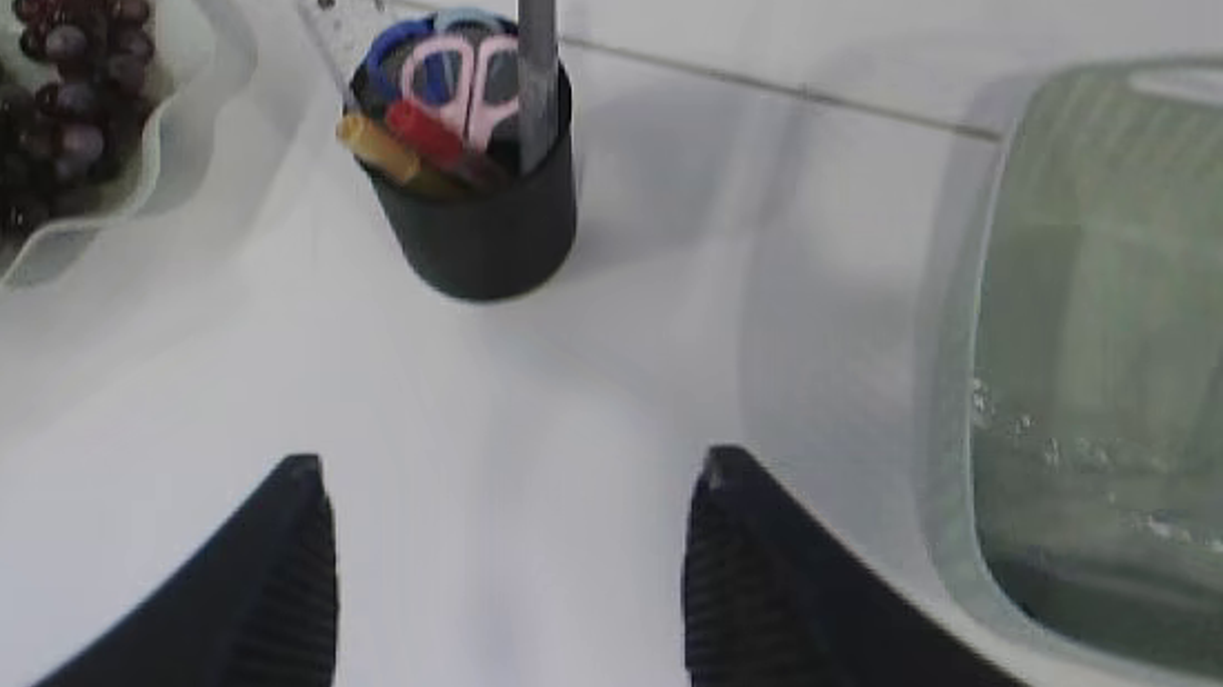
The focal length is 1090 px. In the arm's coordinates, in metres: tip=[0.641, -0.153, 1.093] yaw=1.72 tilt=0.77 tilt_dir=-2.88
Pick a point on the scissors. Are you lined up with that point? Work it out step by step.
Scissors: pixel (463, 112)
Spot straight below the gripper: (585, 590)
Error right in the image ≈ -0.037 m
Error up in the image ≈ 0.164 m
Image right, in the arm's axes = (cos(yaw), sin(yaw)) = (cos(1.72), sin(1.72)) = (-0.149, 0.989)
Image up, in the arm's axes = (-sin(yaw), cos(yaw)) = (-0.989, -0.149)
Move = error right × image right + error up × image up = -0.037 × (-0.149, 0.989) + 0.164 × (-0.989, -0.149) = (-0.157, -0.061) m
Target = tip + move = (0.641, -0.153) + (-0.157, -0.061) = (0.484, -0.214) m
Distance to move = √((-0.157)² + (-0.061)²) = 0.168 m
Lined up (within 0.02 m)? 0.168 ≥ 0.02, so no
